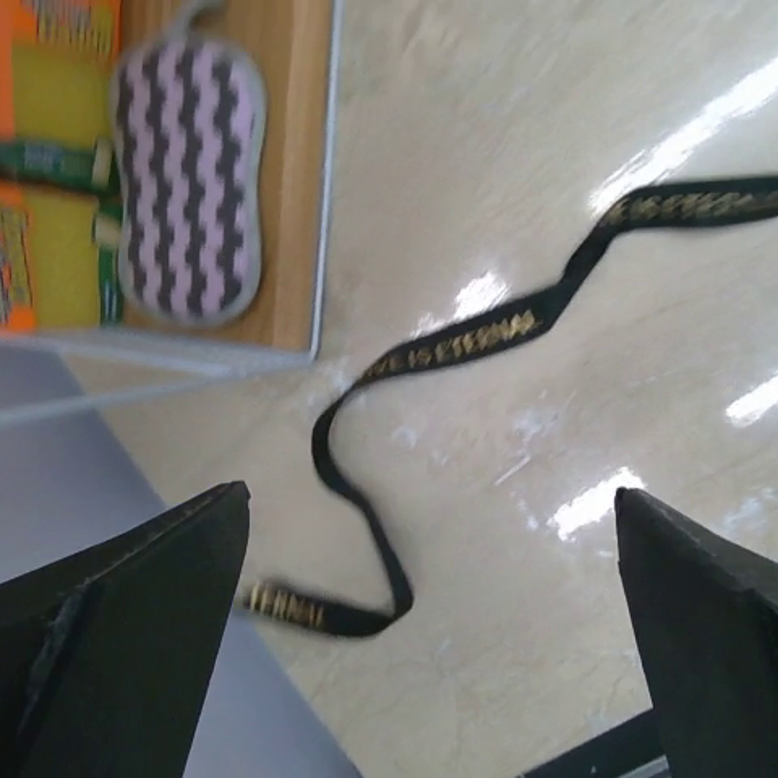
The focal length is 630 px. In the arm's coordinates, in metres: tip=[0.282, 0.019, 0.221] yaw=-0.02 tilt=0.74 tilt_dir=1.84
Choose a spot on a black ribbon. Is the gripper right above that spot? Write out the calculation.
Black ribbon: at (730, 201)
Where the gripper would land: (541, 389)
Gap right in the image ≈ 0.092 m
Gap up in the image ≈ 0.098 m
Image right, in the arm's axes = (cos(yaw), sin(yaw)) = (cos(-0.02), sin(-0.02)) = (1.000, -0.020)
Image up, in the arm's axes = (-sin(yaw), cos(yaw)) = (0.020, 1.000)
Move = gap right × image right + gap up × image up = 0.092 × (1.000, -0.020) + 0.098 × (0.020, 1.000) = (0.094, 0.096) m
Goal = tip + move = (0.282, 0.019) + (0.094, 0.096) = (0.376, 0.115) m
Length of the move = √(0.094² + 0.096²) = 0.134 m
Lined up (within 0.02 m)? 0.134 ≥ 0.02, so no
